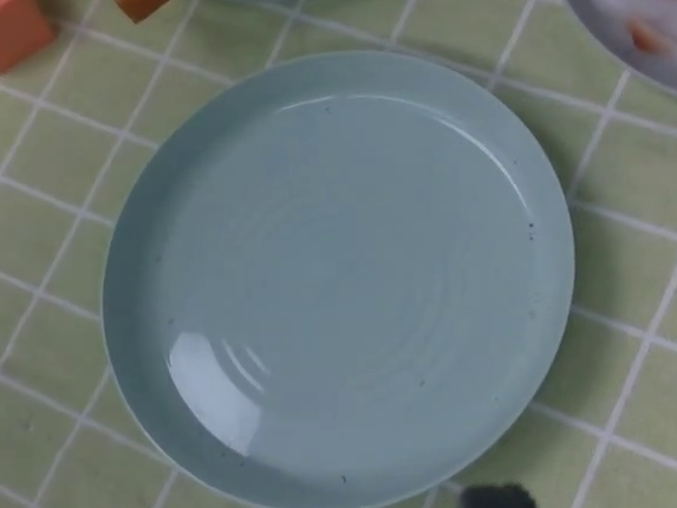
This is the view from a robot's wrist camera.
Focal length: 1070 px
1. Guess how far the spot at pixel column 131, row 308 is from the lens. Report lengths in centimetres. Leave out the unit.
43.5
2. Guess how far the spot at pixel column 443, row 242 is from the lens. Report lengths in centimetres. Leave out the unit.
41.9
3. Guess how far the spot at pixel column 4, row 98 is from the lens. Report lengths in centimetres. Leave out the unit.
49.9
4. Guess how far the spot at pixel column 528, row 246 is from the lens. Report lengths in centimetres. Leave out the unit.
40.9
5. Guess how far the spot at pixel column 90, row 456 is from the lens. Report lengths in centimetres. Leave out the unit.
42.8
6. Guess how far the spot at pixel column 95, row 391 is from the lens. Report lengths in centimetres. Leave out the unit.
43.7
